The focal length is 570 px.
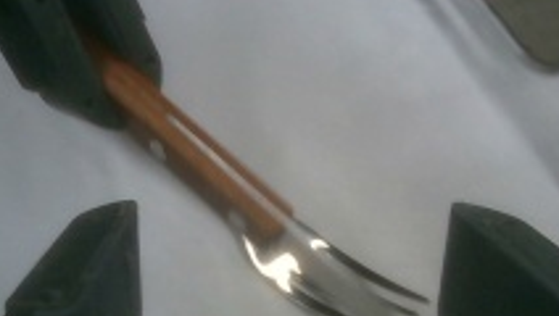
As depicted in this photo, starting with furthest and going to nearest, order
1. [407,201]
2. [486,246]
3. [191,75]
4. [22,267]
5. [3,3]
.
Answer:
[191,75] > [407,201] > [22,267] > [3,3] > [486,246]

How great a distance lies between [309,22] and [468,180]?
9.4 centimetres

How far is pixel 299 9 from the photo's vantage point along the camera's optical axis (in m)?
0.254

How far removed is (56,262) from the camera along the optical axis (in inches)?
3.00

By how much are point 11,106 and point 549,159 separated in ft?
0.667

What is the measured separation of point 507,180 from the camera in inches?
8.31

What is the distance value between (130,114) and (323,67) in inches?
4.15

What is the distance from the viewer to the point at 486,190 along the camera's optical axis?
8.18 inches

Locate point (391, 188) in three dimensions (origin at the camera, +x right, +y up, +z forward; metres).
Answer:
(0.039, -0.011, 0.207)

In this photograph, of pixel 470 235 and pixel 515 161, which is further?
pixel 515 161

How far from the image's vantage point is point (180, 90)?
22.5cm

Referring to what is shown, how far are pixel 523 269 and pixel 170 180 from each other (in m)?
0.143

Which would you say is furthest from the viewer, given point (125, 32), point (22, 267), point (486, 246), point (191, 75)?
point (191, 75)

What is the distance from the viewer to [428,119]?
0.224 m

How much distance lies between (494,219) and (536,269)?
0.057 feet

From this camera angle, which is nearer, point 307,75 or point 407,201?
point 407,201

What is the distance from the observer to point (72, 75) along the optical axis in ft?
0.459

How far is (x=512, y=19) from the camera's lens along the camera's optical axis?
245 mm

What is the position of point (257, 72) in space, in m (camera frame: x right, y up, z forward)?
(-0.009, 0.034, 0.233)

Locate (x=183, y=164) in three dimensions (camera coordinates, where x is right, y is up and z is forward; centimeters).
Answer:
(-2.4, -0.2, 14.2)

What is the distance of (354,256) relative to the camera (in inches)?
7.51

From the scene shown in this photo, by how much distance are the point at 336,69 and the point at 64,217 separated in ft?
0.393
